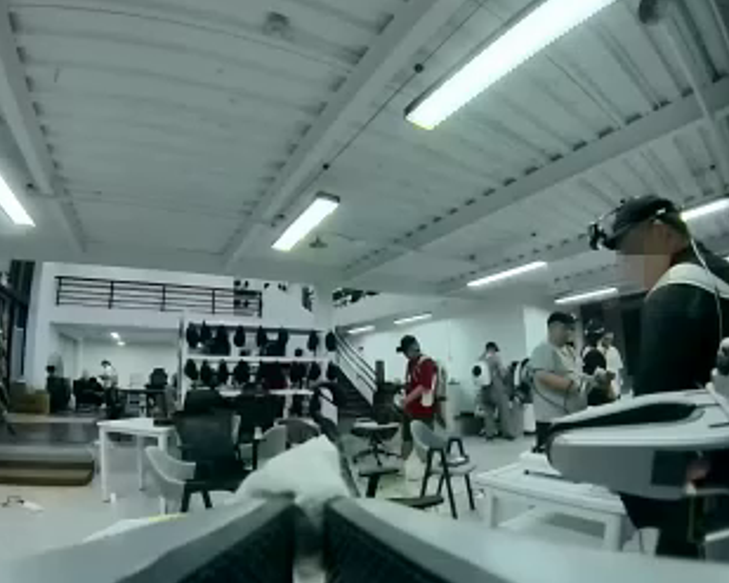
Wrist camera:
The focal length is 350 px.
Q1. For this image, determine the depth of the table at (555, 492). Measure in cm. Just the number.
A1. 105.5

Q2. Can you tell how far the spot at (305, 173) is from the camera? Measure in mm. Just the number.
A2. 2611

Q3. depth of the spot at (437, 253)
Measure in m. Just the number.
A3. 4.536

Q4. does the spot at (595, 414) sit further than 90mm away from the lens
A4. Yes

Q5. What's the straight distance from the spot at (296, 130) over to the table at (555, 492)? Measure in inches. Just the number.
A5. 96.7

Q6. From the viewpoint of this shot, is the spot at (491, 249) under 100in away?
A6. No

